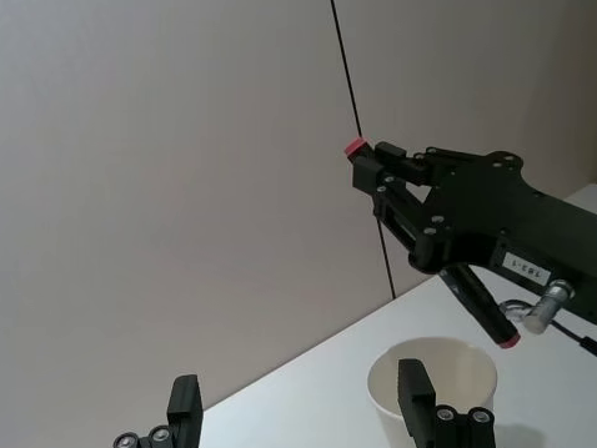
Prompt: Find the distance between the spot at [578, 352] and the camera.
Response: about 48.3cm

Prompt: Give the depth of the spot at [319, 298] relative to the camera.
Response: about 57.4cm

Prompt: Is the spot at [15, 202] in excess of 20cm from the lens?
Response: yes

